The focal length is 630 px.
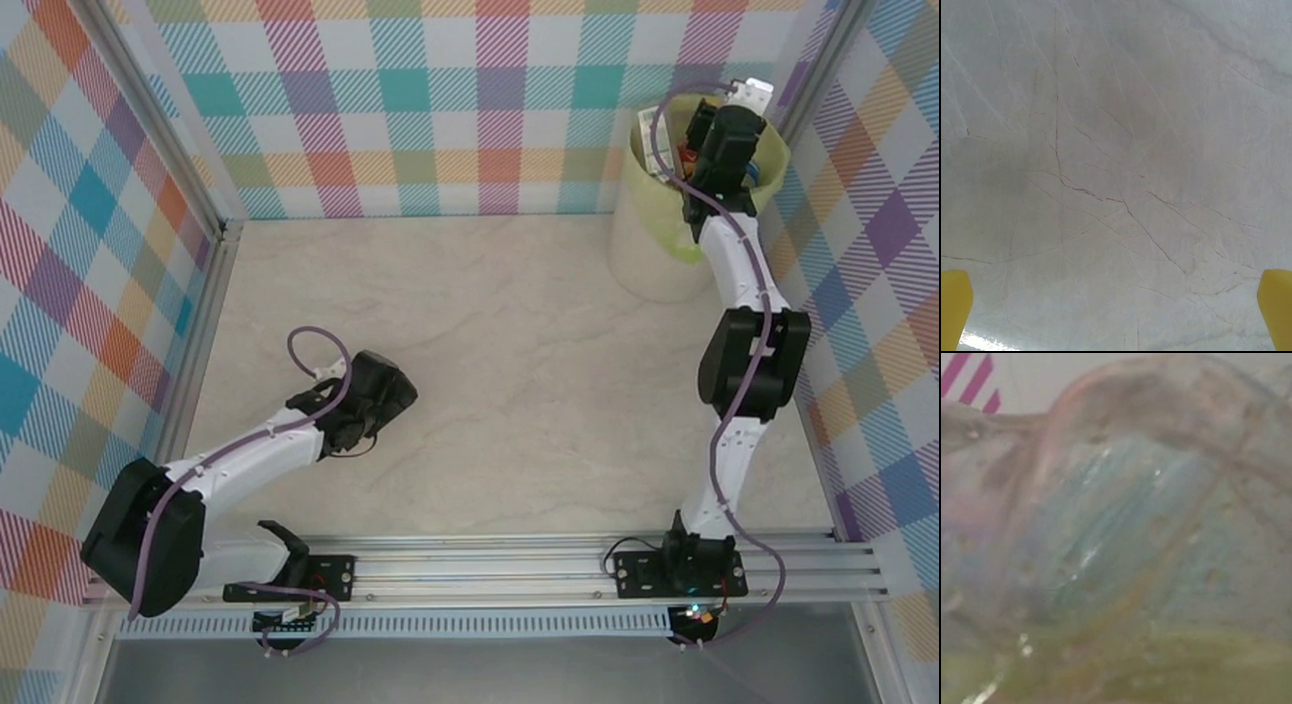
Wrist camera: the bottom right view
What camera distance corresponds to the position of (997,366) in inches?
8.02

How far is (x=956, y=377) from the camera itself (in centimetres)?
19.9

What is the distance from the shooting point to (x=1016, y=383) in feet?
0.686

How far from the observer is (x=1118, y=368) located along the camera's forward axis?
22.2 centimetres
